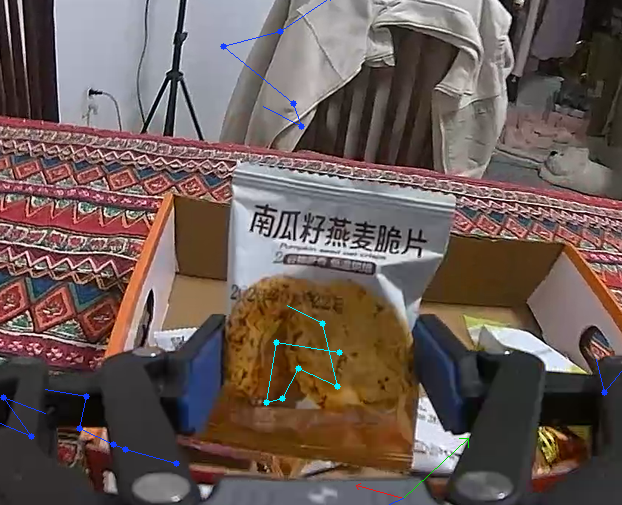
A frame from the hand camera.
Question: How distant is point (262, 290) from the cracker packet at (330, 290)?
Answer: 18 mm.

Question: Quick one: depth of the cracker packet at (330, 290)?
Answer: 146 mm.

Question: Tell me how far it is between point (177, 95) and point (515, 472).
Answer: 1892 mm.

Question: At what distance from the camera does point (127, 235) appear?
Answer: 461 mm.

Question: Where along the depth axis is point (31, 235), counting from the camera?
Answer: 435 mm.

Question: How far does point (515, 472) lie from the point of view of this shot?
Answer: 65 mm.

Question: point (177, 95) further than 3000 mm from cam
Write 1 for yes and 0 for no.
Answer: 0

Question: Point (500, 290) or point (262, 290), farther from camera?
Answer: Point (500, 290).

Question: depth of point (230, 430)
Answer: 139 mm.

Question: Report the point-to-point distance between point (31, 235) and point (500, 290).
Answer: 407 mm.

